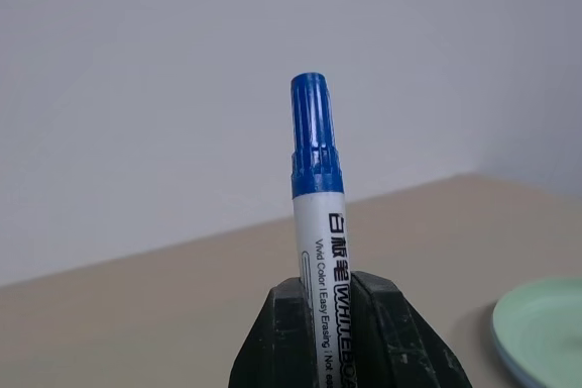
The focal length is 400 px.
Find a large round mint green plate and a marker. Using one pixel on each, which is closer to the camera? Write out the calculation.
Large round mint green plate: pixel (552, 322), depth ≈ 33.1 cm
Marker: pixel (317, 177), depth ≈ 9.6 cm
Comparison: 9.6 < 33.1
Answer: marker
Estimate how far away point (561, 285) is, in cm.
36.4
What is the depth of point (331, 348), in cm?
8.9
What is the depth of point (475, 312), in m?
0.379
